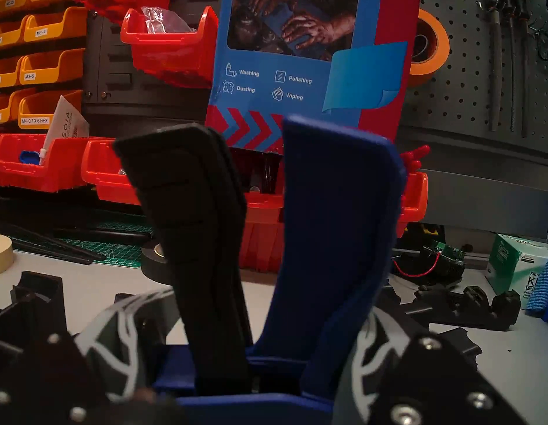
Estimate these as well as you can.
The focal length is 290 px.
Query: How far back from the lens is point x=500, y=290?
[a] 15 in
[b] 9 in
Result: a
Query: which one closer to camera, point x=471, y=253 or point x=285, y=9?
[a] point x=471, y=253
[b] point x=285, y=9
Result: b
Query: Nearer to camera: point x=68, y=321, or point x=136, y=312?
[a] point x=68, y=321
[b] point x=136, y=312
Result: b
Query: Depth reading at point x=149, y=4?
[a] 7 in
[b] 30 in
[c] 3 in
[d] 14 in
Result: d
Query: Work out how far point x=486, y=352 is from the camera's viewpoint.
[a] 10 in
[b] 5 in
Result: a
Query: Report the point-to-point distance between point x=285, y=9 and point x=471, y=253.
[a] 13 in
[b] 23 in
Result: b
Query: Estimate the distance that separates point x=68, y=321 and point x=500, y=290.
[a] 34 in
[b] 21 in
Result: b
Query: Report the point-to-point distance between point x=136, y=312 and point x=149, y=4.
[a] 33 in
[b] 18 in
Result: b
